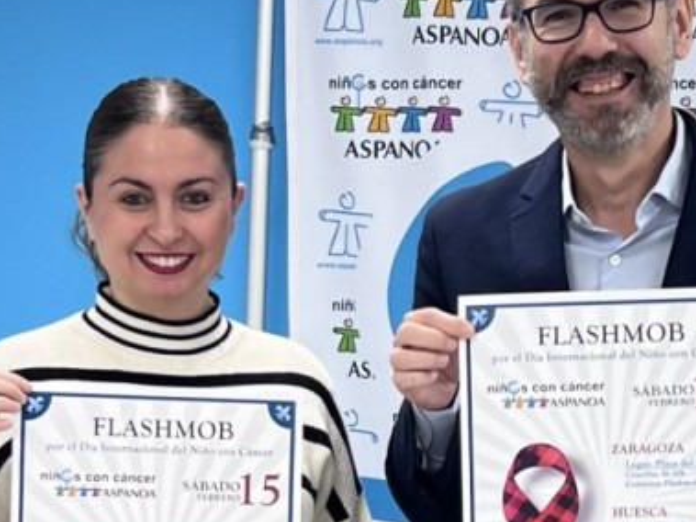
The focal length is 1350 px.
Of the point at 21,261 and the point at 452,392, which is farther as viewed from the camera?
the point at 21,261

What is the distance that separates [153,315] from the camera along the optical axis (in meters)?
1.65

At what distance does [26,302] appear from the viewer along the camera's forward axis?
3.08 metres

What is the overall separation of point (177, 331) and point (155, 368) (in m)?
0.05

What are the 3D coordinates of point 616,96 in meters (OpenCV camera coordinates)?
(0.31, -0.19, 1.57)

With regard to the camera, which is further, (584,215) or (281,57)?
(281,57)

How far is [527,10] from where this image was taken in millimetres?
1629

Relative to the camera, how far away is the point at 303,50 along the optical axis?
9.61ft

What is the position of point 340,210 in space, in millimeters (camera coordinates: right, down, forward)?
(-14, -107, 2914)

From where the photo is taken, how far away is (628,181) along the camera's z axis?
161cm

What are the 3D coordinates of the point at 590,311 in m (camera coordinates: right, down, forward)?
(0.26, 0.05, 1.46)

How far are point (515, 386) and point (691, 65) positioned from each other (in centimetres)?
157

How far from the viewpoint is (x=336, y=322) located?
290 centimetres

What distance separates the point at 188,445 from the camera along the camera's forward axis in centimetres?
154

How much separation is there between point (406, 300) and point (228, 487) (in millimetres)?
1392

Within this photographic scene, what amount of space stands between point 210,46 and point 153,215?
150cm

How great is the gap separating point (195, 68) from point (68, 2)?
0.31 metres

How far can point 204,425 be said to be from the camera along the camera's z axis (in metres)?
1.54

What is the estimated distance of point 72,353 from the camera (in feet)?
5.29

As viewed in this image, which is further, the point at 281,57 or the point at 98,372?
the point at 281,57

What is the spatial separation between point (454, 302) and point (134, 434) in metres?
0.41
